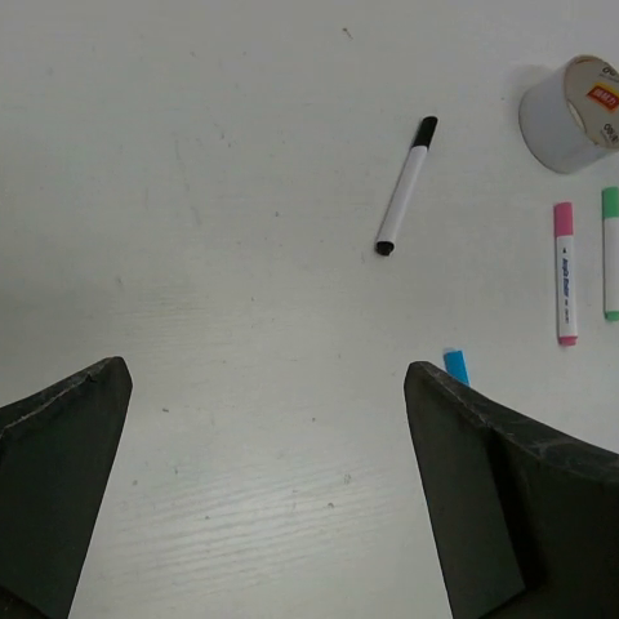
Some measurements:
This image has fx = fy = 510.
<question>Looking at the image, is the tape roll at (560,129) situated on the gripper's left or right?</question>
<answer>right</answer>
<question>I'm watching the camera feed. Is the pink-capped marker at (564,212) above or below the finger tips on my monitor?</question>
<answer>above</answer>
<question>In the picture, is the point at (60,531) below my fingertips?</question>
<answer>yes</answer>
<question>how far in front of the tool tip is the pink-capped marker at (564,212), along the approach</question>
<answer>25.6 cm</answer>
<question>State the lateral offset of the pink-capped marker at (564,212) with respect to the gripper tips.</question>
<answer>24.1 cm right</answer>
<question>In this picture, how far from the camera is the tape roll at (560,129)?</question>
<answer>40.4 cm</answer>
